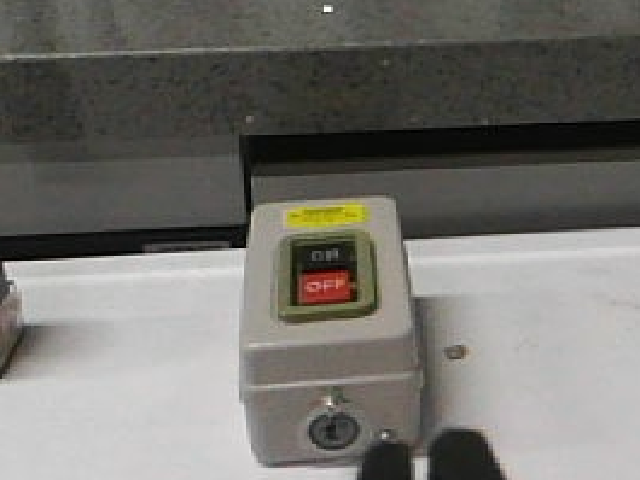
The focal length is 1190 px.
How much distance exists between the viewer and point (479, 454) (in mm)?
105

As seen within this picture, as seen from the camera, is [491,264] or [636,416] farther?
[491,264]

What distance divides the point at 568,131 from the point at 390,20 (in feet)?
0.313

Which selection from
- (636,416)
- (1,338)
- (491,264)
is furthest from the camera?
(491,264)

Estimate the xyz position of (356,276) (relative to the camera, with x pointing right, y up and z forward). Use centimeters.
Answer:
(1.3, -1.2, 40.8)

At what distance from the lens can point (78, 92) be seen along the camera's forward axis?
49.8cm

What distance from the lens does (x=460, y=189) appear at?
21.08 inches

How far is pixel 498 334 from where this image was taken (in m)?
0.467

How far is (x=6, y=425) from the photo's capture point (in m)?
0.434

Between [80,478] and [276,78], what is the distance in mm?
181

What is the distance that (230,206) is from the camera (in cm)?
54.5

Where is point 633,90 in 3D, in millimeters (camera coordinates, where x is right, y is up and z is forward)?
(133, 64, 495)

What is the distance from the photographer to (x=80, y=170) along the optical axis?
53.2cm

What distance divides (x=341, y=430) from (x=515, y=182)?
0.184 meters

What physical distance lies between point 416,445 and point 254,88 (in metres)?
0.174

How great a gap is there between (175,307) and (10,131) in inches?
3.95

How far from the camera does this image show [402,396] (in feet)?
1.280

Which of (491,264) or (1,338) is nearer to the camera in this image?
(1,338)

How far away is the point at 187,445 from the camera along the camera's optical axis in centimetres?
41.8

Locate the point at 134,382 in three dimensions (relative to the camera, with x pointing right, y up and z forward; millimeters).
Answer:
(-69, -53, 454)

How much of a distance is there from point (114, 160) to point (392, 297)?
181 mm

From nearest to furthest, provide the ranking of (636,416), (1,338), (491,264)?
1. (636,416)
2. (1,338)
3. (491,264)
